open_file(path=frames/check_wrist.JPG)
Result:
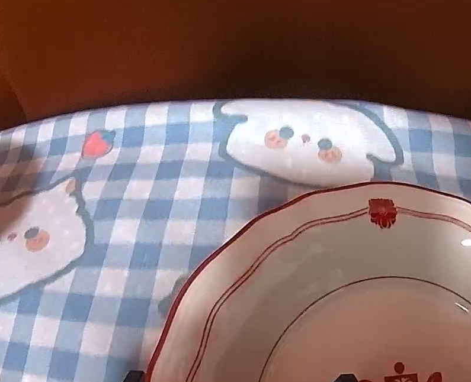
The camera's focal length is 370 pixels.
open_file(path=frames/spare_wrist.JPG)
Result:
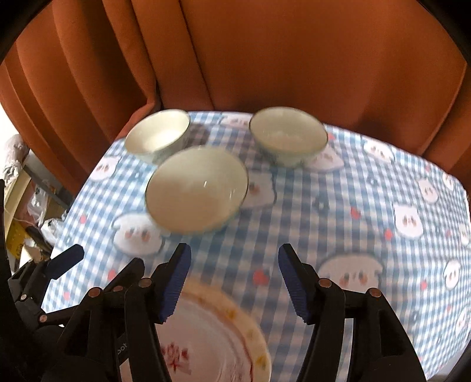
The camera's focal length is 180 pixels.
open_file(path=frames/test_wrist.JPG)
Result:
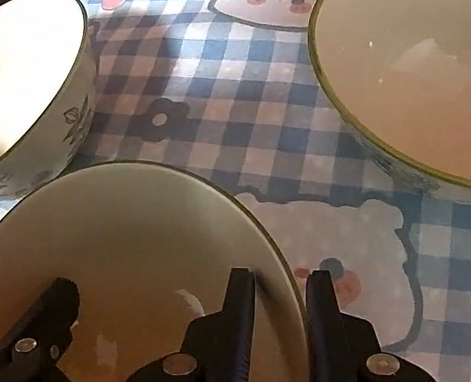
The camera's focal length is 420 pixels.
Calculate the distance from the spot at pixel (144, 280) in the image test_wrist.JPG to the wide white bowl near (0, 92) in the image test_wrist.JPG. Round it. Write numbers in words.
seven inches
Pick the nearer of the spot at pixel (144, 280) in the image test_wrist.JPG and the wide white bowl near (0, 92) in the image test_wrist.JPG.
the spot at pixel (144, 280) in the image test_wrist.JPG
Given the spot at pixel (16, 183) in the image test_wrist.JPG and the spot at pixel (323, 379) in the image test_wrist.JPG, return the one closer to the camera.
the spot at pixel (323, 379) in the image test_wrist.JPG
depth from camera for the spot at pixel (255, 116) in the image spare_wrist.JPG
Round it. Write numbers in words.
eleven inches
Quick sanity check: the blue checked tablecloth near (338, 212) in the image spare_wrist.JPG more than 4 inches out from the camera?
yep
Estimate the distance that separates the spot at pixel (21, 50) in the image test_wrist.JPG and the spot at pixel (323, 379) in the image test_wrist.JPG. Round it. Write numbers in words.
nine inches
